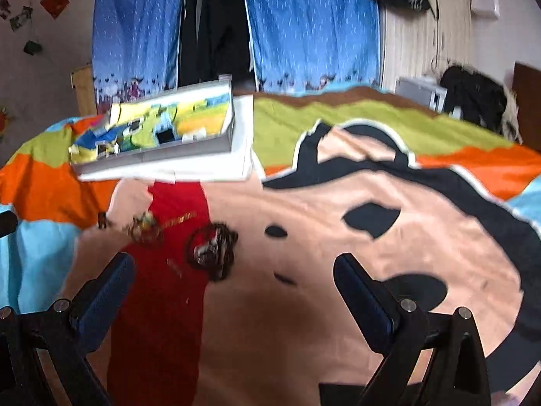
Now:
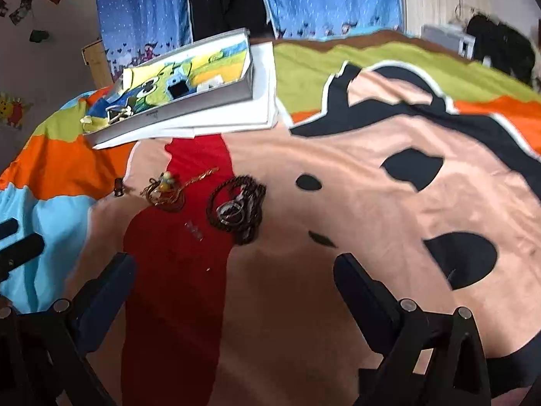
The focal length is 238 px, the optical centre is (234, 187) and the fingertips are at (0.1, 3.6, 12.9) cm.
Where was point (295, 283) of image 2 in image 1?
[263, 315]
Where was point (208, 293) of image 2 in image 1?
[187, 321]
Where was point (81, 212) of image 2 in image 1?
[67, 239]
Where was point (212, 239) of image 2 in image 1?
[189, 276]
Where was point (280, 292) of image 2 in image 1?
[250, 322]
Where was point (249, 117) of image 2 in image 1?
[226, 168]
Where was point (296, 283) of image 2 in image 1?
[264, 315]
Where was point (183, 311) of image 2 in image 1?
[165, 335]
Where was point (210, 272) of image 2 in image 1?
[188, 303]
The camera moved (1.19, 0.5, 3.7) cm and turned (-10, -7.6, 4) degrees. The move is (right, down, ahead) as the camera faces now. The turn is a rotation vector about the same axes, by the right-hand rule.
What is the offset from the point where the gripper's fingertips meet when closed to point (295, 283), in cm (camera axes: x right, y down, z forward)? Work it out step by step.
Same point in image 1: (263, 315)
Lens distortion: too large to triangulate
Depth ~ 16.5 cm
Right of the camera ~ 4.6 cm
Down from the camera ~ 7.2 cm
Offset = (right, down, depth) - fingertips = (4.6, 7.2, 16.5) - (0.1, 3.6, 12.9) = (4.5, 3.6, 3.6) cm
Would the fingertips close on that exact spot? no
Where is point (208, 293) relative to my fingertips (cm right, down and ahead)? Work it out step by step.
Same point in image 1: (187, 321)
Lens distortion: too large to triangulate
Depth ~ 17.8 cm
Right of the camera ~ -2.1 cm
Down from the camera ~ 8.6 cm
Offset = (right, down, depth) - fingertips = (-2.1, 8.6, 17.8) - (0.1, 3.6, 12.9) = (-2.2, 5.0, 4.9) cm
Would the fingertips close on that exact spot? no
